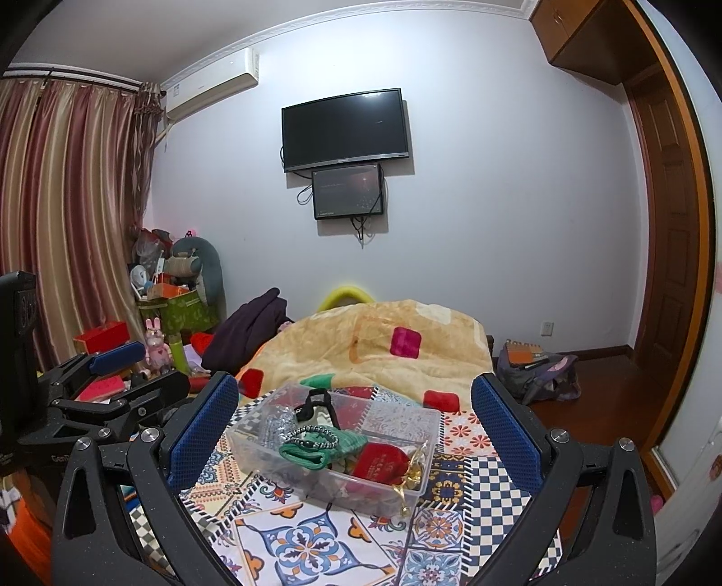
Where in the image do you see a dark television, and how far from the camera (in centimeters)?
(345, 129), 136.1 centimeters

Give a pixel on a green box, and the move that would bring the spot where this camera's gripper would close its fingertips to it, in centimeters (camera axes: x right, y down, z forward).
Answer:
(183, 311), offset (-107.3, 4.4, 141.0)

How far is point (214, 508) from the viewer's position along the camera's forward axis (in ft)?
0.83

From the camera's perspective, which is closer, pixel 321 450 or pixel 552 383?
pixel 321 450

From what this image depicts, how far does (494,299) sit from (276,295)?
1217 mm

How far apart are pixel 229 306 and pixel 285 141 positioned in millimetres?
1210

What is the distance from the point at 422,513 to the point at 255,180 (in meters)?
1.86

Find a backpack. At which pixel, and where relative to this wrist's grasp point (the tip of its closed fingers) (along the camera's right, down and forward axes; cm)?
[546,374], offset (96.8, 34.2, 98.0)

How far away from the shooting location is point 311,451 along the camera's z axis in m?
0.28

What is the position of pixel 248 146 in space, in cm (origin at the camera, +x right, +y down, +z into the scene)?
(-69.4, -102.4, 157.7)

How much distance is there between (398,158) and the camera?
1422mm

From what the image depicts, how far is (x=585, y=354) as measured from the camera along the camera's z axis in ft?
4.65

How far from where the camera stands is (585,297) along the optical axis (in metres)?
1.36

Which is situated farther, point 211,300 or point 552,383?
point 211,300

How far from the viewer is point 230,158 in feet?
5.33

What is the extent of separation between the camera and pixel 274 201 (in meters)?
1.64

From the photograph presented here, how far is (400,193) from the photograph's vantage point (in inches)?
58.09

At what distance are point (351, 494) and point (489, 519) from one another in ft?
0.59

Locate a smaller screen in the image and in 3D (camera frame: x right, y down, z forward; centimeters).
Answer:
[348, 192], at (-2.4, -58.7, 145.9)

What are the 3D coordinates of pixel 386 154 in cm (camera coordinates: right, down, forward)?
(18.1, -78.2, 135.9)

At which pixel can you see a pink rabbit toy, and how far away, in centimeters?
[158, 345], 101.6 centimeters

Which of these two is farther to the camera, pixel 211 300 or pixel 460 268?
pixel 211 300
